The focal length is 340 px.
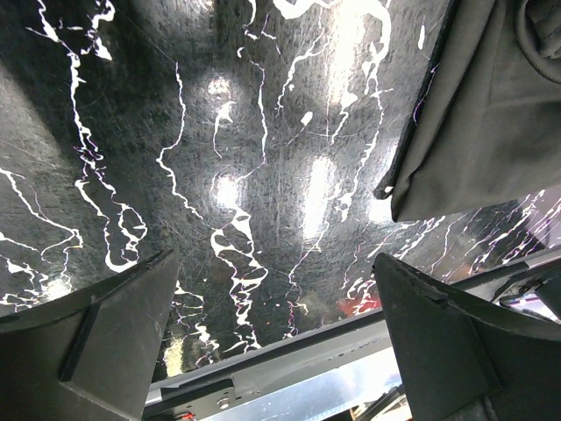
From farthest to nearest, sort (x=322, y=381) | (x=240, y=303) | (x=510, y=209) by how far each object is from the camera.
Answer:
(x=322, y=381), (x=510, y=209), (x=240, y=303)

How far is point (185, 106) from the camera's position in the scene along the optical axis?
0.431 feet

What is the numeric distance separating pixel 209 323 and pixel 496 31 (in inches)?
9.94

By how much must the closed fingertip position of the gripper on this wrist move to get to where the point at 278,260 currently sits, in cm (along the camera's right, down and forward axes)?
(0.0, 1.2, 8.5)

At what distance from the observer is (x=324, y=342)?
395 millimetres

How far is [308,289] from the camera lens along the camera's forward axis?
11.20 inches

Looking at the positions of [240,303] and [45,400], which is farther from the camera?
[240,303]

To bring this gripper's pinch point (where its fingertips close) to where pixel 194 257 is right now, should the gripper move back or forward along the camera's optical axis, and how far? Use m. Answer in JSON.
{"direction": "forward", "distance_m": 0.050}

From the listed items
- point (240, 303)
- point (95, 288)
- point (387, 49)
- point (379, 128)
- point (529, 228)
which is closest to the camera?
point (95, 288)

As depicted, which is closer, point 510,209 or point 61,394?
point 61,394

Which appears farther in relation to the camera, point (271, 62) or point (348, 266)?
point (348, 266)

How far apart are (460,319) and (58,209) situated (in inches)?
6.09

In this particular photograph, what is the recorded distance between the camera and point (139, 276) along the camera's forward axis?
0.347 feet

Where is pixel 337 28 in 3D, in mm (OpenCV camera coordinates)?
(22, -71, 130)

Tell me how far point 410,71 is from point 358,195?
0.258 ft

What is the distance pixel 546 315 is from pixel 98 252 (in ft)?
2.115

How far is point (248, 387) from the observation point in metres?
0.409

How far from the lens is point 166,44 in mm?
113

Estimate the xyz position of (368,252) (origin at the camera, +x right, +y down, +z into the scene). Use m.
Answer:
(0.070, 0.031, 0.274)

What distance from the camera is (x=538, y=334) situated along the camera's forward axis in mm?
68

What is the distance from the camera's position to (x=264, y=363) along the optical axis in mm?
372

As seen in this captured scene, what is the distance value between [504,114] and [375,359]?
1.466 feet

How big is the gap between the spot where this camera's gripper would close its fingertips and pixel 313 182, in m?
0.058

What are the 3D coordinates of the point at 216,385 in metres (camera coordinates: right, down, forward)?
(-0.071, 0.189, 0.374)

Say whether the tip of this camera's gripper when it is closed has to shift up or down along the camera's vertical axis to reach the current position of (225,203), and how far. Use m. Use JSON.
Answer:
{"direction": "up", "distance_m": 0.024}

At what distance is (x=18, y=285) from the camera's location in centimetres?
16.6

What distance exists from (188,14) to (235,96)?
0.111ft
